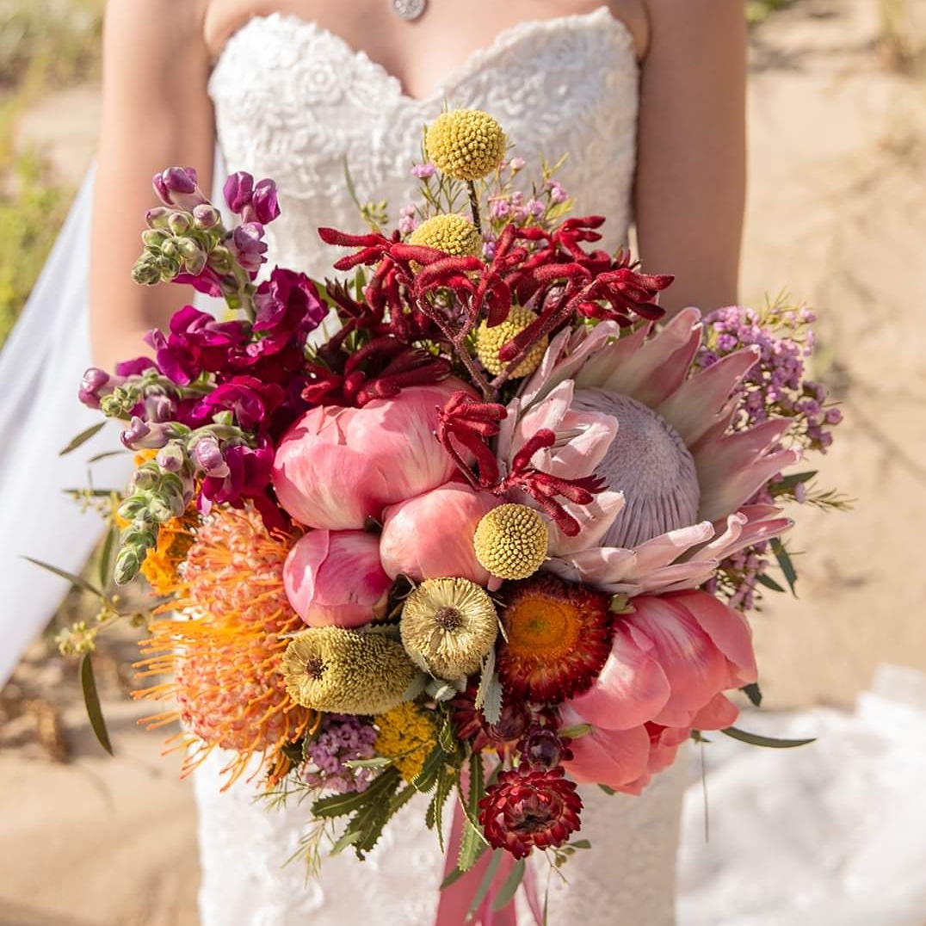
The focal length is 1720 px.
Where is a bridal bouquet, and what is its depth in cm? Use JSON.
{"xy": [452, 504], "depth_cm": 79.2}
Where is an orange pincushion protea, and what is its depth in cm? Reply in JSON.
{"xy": [229, 649], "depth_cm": 84.0}
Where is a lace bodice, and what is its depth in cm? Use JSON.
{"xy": [379, 125], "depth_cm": 115.5}
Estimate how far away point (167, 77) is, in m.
1.171
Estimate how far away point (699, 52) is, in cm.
115.6
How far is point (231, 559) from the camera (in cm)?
85.0
